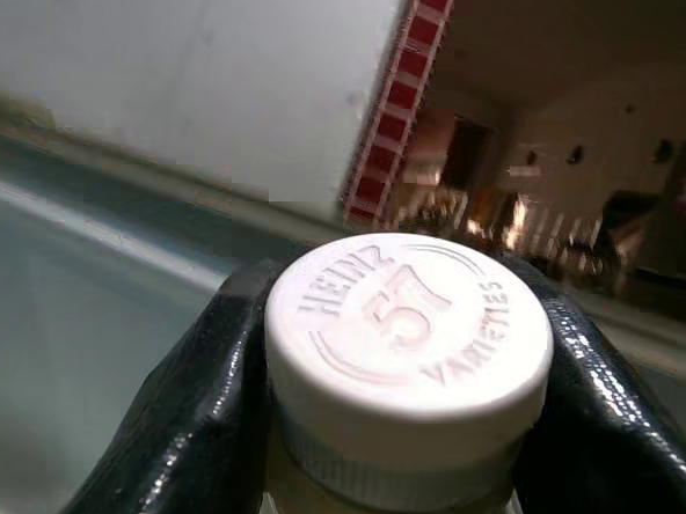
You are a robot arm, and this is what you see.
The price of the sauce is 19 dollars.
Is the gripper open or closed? The gripper is partly open, with its black fingers on either side of a capped container.
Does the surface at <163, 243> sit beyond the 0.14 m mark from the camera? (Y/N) Y
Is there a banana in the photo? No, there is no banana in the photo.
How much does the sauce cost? The sauce costs 19 dollars.
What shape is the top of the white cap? Round, like a circle
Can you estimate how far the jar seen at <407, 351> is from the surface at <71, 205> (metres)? Roughly 0.241 m.
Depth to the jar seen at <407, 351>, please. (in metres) It's roughly 0.059 m from the lens.
